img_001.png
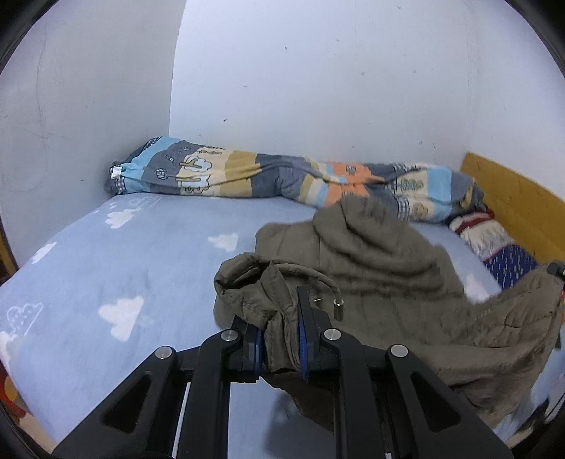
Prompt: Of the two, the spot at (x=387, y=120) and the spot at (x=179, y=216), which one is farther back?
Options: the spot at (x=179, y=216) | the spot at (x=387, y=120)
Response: the spot at (x=387, y=120)

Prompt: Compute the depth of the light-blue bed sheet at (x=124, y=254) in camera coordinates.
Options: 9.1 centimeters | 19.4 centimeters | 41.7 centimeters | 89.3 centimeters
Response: 41.7 centimeters

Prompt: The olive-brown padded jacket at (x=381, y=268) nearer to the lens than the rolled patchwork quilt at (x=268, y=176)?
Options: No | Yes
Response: Yes

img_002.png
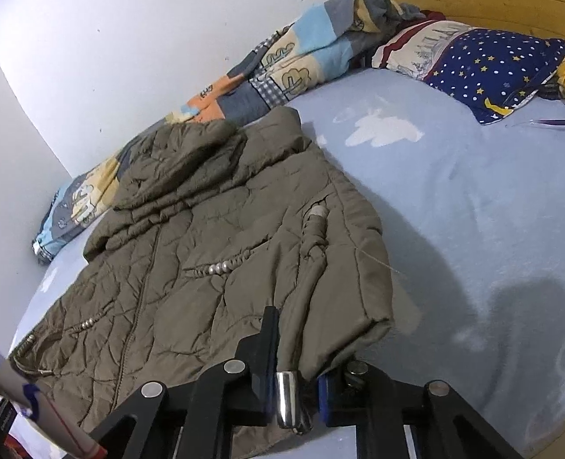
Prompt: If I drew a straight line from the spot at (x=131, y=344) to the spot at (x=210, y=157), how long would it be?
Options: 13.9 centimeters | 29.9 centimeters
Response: 29.9 centimeters

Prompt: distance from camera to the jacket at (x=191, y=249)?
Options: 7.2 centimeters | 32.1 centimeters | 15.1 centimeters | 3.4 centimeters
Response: 32.1 centimeters

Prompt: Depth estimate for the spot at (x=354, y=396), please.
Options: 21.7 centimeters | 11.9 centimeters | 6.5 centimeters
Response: 6.5 centimeters

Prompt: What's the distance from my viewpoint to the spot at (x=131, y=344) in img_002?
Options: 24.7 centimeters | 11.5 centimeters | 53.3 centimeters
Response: 24.7 centimeters

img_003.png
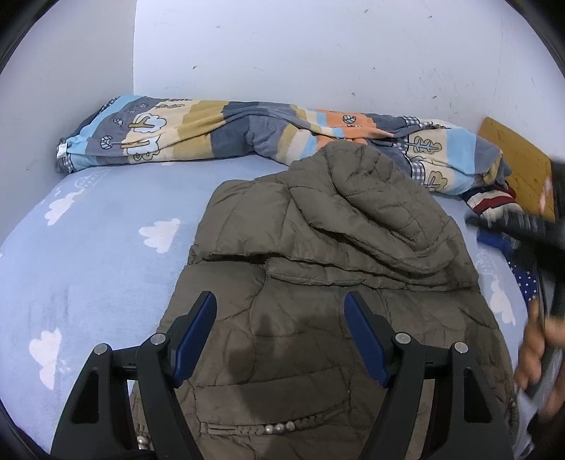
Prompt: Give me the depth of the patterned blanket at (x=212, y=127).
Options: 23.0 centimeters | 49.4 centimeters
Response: 49.4 centimeters

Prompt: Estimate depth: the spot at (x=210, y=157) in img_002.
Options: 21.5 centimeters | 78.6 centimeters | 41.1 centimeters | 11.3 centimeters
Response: 41.1 centimeters

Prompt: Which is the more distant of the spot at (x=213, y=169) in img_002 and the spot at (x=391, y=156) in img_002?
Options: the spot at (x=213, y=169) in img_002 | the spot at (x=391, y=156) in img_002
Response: the spot at (x=213, y=169) in img_002

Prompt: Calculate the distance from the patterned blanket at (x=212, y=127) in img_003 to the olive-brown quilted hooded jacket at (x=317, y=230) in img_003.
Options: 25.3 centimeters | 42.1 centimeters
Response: 42.1 centimeters

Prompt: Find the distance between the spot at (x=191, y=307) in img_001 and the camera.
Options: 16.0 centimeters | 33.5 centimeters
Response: 33.5 centimeters

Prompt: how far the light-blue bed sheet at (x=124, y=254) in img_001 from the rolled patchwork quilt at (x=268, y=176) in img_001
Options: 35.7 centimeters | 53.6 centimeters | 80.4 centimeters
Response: 53.6 centimeters

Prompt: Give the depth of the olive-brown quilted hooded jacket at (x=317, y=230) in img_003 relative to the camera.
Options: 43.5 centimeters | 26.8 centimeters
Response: 26.8 centimeters

